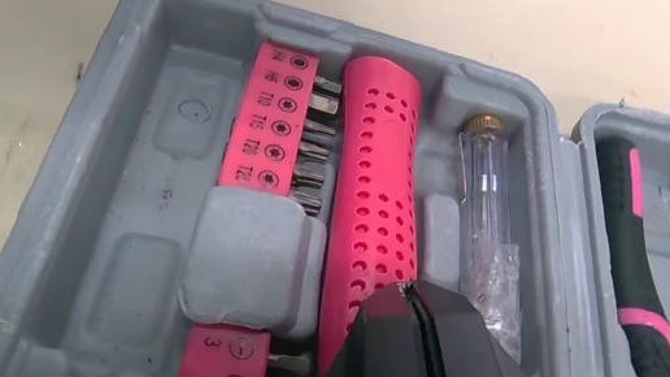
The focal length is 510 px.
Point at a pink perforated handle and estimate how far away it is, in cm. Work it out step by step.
Location: (374, 198)
Endpoints: (332, 214), (416, 222)
Apparent size = √((416 − 332)² + (222 − 214)²) = 84 px
Actual size ≈ 1.9 cm
Distance from the camera = focal length × actual size ÷ apparent size = 510 × 1.9 ÷ 84 = 11.5 cm
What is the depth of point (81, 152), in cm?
10.1
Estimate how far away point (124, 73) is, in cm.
11.2
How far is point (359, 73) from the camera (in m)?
0.133
